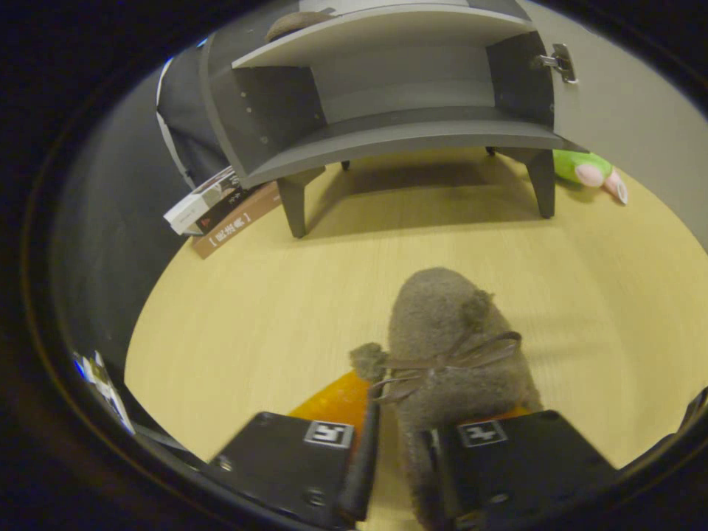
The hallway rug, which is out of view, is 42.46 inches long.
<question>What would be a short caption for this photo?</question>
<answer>Gripper with a fuzzy slipper near a cabinet</answer>
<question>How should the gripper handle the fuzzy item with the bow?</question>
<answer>Grip it gently by its sides so the soft material and bow aren't crushed or pulled.</answer>
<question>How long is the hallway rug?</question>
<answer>42.46 inches</answer>
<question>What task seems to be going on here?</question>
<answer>Putting footwear into a cabinet</answer>
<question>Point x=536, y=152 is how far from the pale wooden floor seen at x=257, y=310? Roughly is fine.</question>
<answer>About 39 cm</answer>
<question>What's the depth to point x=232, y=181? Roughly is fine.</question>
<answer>About 41 cm</answer>
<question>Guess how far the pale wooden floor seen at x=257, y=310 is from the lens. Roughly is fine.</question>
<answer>About 27 cm</answer>
